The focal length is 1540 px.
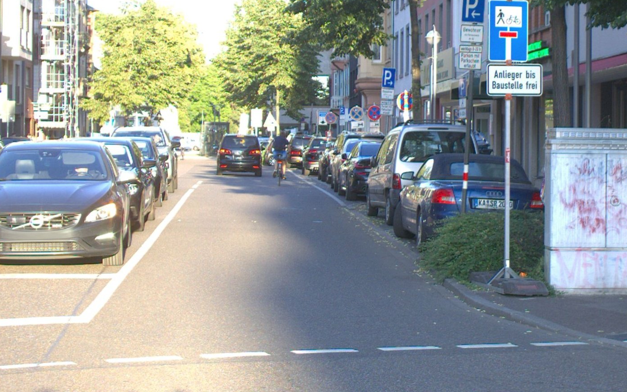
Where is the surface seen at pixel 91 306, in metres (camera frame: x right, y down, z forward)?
(-1.93, 0.95, 13.41)

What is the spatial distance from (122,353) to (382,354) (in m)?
1.84

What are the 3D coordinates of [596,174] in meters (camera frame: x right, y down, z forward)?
(2.82, -0.21, 15.24)

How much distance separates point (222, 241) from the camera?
21388 mm

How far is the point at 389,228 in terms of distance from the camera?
25107 mm

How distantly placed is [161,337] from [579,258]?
5.38 meters

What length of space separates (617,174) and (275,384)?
22.6ft

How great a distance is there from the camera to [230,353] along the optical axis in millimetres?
10690

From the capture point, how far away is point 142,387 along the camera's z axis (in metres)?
9.20

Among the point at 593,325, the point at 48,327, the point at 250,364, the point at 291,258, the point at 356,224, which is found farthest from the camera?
the point at 356,224

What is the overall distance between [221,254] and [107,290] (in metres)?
4.46

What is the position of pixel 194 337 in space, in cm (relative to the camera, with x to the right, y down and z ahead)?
(-89, 105, 1156)

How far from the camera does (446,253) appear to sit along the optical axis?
713 inches

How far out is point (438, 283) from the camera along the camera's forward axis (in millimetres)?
16223

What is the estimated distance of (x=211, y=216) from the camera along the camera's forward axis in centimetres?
2663

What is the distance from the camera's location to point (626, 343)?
11998mm

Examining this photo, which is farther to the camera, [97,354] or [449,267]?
[449,267]

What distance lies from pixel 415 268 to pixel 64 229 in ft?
13.3

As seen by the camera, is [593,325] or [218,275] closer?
[593,325]

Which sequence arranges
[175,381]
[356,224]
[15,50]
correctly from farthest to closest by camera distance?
[15,50] → [356,224] → [175,381]

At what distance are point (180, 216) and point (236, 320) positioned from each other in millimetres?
14016

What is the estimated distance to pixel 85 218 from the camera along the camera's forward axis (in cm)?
1710

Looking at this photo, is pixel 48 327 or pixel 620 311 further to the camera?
pixel 620 311
